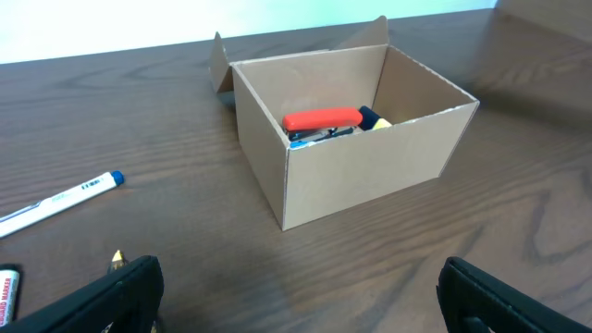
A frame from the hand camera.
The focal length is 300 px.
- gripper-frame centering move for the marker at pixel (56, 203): 21.4 cm to the left, then 7.4 cm down.
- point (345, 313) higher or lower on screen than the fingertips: Lower.
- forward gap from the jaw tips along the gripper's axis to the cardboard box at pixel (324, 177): 14.1 cm.
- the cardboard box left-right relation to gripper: Right.
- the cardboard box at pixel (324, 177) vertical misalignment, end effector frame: 4.1 cm down.
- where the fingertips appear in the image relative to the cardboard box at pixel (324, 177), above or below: Below.
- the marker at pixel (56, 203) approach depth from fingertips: 15.2 cm.
